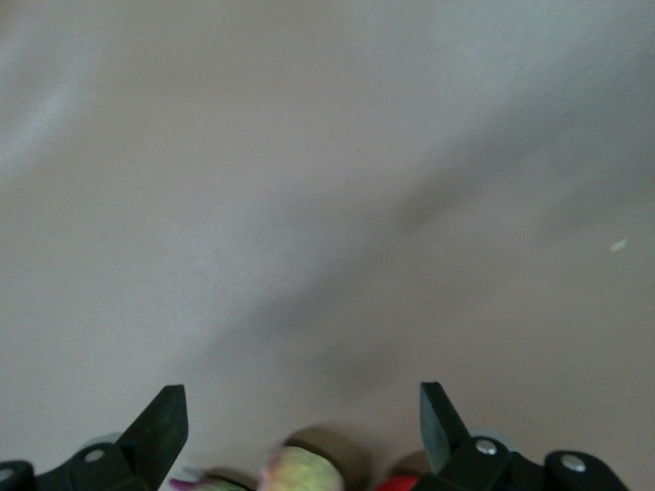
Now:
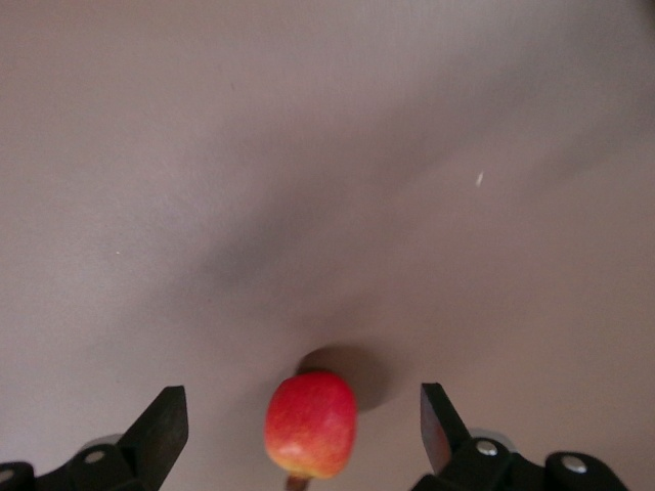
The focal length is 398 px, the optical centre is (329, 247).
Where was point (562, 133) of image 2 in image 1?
out of view
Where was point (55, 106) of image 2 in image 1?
[192, 169]
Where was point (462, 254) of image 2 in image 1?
[594, 327]
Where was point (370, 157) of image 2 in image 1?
[496, 221]
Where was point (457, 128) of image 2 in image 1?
[593, 194]
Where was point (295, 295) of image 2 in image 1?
[403, 362]
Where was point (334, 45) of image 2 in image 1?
[464, 114]
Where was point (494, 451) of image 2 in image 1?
on the gripper
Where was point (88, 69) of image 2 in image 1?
[226, 136]
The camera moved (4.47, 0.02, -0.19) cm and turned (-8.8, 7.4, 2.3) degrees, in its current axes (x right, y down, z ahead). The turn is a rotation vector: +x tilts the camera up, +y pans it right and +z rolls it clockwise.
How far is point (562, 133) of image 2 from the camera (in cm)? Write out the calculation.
Match in image 1: out of view, so can't triangulate
Depth ≈ 24.5 cm
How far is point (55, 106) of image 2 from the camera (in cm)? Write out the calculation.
Match in image 1: (192, 169)
Lens distortion: small
Without the rotation = (192, 169) rotated by (8.8, -7.4, -2.3) degrees = (119, 104)
Shift in x = 119 - 55 = 64 px
Pixels from centre = 119 - 329 = -210 px
Depth = (focal length * move right - pixels from centre * move ahead) / shift = (398 * 4.47 - (-210) * (-0.19)) / 64 = (1779.06 - 39.9) / 64 = 1739.16 / 64 = 27.2 cm
